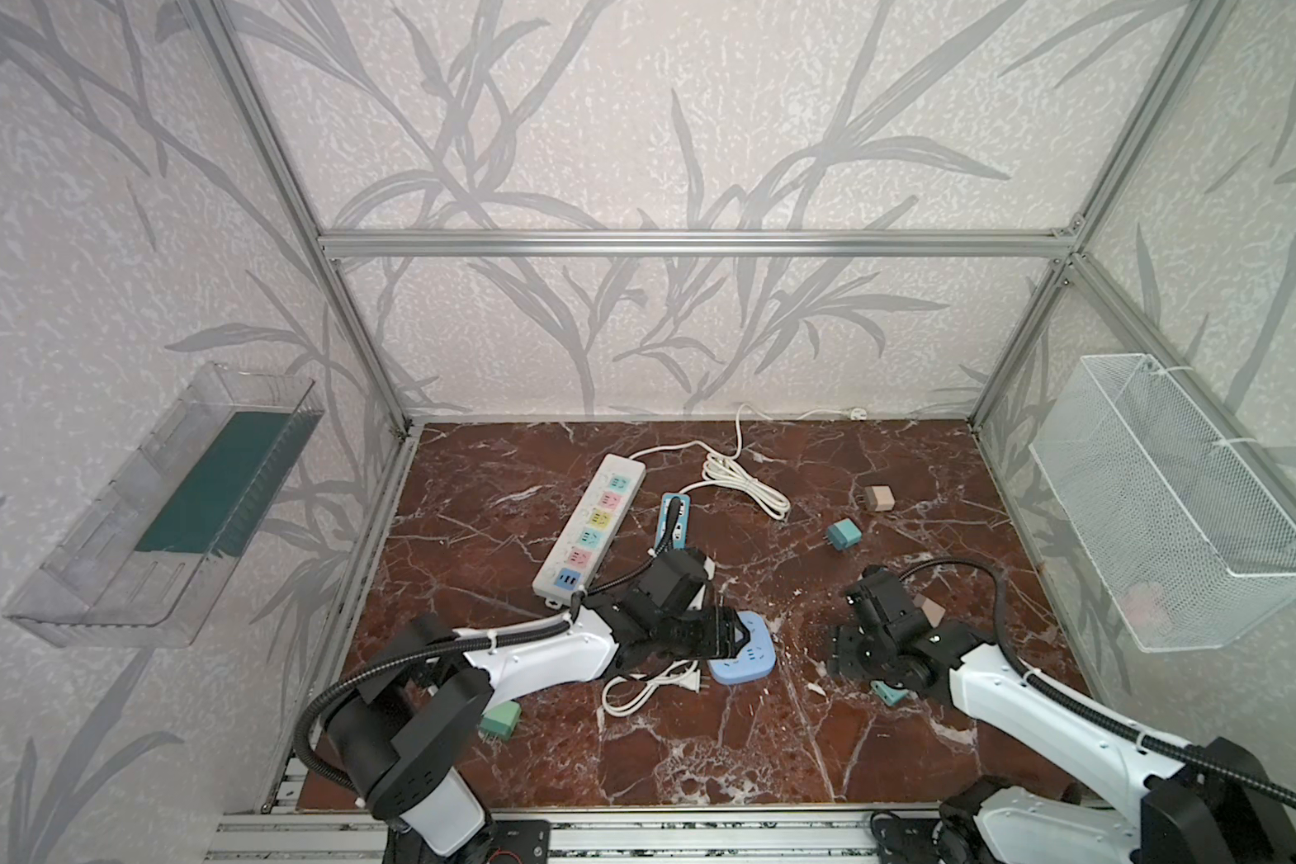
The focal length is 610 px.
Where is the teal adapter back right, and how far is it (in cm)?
(843, 534), 104.2 cm
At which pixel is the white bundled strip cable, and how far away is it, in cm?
(722, 469), 112.3 cm
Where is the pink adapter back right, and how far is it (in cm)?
(878, 497), 109.0 cm
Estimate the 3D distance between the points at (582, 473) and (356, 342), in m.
0.468
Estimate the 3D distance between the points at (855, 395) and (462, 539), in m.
0.826
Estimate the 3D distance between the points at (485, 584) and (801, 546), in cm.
53.9
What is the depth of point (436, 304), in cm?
107.9
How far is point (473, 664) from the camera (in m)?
0.484
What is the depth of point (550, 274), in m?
1.040
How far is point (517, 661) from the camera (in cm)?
51.6
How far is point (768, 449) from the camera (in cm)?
120.5
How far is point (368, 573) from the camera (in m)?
1.051
